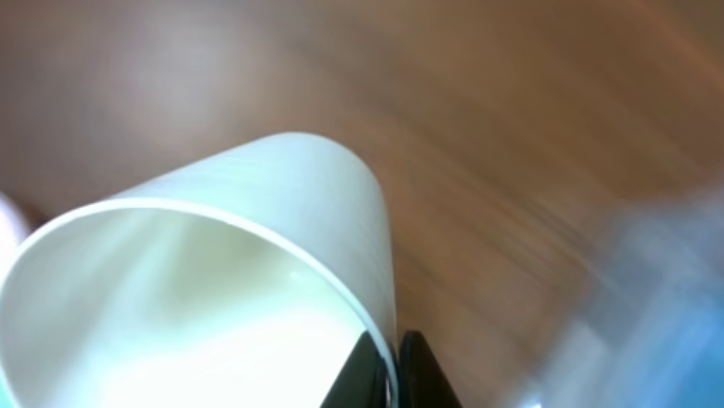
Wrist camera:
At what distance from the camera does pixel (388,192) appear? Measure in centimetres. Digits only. 41.0
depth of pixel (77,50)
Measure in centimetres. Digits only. 38.1
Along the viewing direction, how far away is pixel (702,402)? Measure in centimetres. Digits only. 44.4
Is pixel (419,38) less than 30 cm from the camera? No
